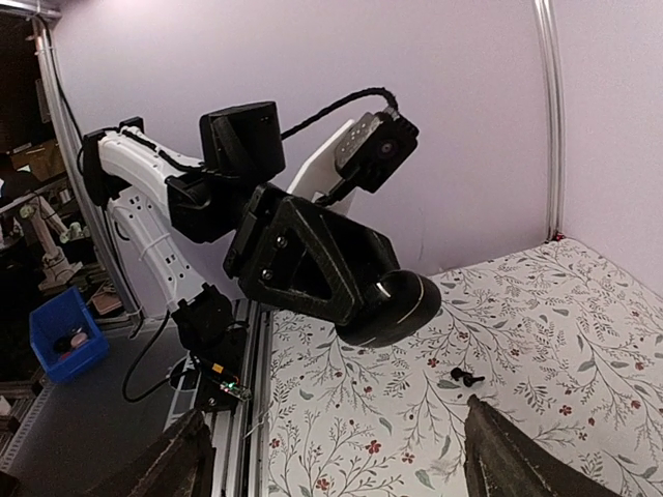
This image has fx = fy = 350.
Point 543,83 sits 628 mm from the camera.
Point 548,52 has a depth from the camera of 584 mm.
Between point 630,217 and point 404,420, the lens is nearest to point 404,420.
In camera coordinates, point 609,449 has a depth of 274 mm.
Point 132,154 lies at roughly 363 mm from the camera.
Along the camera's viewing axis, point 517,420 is 359 mm out.
